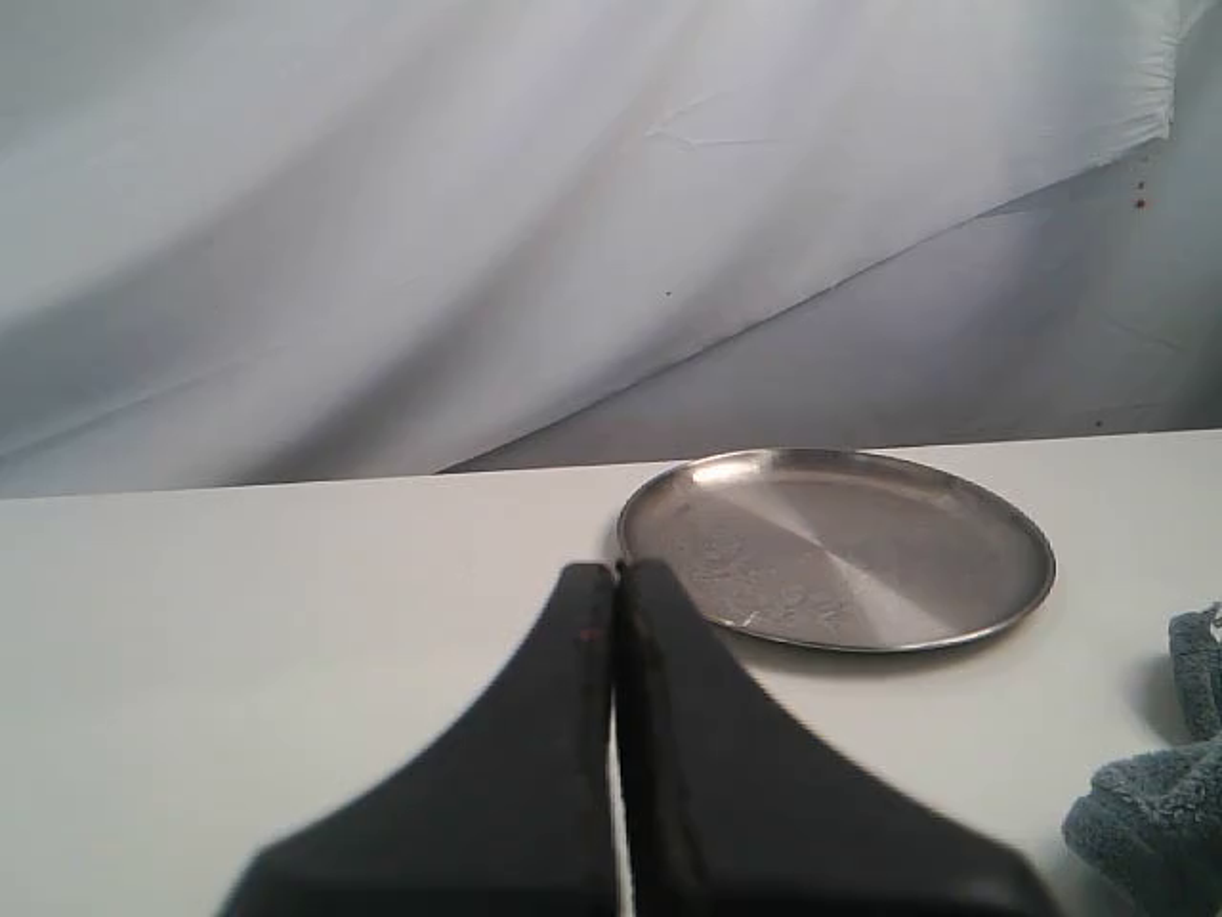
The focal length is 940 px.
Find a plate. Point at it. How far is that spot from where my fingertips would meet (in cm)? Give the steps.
Where the fingertips would meet: pixel (620, 666), depth: about 12.0 cm
Plate: pixel (841, 551), depth: about 44.4 cm
Forward = object depth - fingertip depth = 44.4 - 12.0 = 32.4 cm
Right of the fingertips: about 10.8 cm
Down from the fingertips: about 3.2 cm
Distance = sqrt(forward^2 + right^2 + down^2) = sqrt(32.4^2 + 10.8^2 + 3.2^2) = 34.3 cm
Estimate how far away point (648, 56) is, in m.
0.64
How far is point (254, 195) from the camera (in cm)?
62.4
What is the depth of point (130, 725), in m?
0.35
